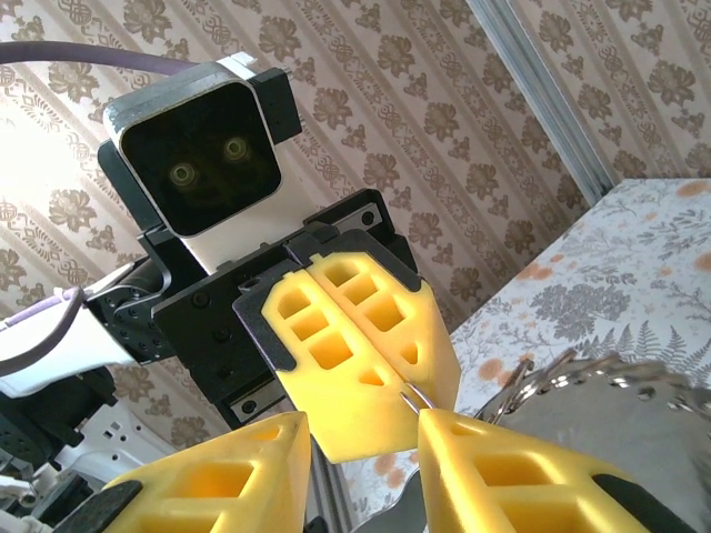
The estimated depth of pixel (88, 129) from the camera is 65.7 cm.
Out of pixel (603, 184) and pixel (282, 436), closest to the camera is pixel (282, 436).
Seen from the camera, pixel (97, 118) lies at a depth of 65.7 cm.
